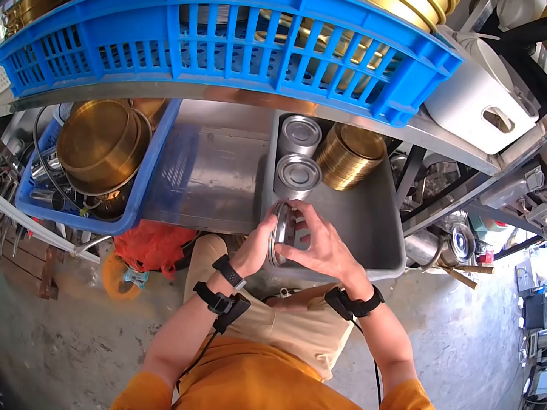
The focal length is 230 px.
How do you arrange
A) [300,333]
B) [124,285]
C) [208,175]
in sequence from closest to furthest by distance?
[300,333] < [208,175] < [124,285]

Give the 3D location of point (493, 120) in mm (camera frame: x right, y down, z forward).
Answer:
(348, -137, 223)

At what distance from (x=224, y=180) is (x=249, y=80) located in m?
0.497

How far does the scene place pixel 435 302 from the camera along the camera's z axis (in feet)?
3.775

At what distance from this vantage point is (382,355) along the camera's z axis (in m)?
0.317

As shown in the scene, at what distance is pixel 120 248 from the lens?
29.10 inches

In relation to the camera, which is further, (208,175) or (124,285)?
(124,285)

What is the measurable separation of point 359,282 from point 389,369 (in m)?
0.198

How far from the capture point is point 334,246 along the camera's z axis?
0.360m

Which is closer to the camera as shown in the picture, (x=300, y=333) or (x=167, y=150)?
(x=300, y=333)

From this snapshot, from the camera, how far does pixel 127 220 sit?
15.50 inches

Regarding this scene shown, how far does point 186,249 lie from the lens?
884 mm

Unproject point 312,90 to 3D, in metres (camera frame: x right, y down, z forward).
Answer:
(0.035, -0.106, 0.193)

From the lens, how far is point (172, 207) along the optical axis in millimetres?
658

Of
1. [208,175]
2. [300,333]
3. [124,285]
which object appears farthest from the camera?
[124,285]

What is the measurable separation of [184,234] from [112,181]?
35.8 cm

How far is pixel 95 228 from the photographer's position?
0.379 m

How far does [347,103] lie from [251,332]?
550mm

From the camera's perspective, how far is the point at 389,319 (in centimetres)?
32.4

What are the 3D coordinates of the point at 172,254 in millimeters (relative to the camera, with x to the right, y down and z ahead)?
(-379, 182, 795)

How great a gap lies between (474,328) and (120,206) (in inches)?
89.58

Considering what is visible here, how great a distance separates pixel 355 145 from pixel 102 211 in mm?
714
